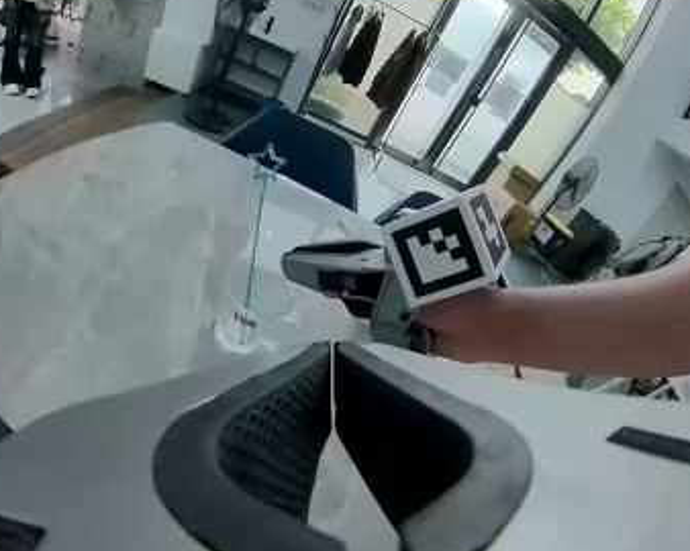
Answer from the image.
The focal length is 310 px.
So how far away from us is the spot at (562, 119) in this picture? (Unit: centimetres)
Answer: 373.5cm.
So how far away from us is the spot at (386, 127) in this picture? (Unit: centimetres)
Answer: 382.7cm.
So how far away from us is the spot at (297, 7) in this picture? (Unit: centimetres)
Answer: 252.6cm.
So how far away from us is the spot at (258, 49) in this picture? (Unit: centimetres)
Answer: 272.0cm.
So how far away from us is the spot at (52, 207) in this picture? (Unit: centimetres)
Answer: 36.5cm.
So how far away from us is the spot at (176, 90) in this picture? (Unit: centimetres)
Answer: 275.7cm.
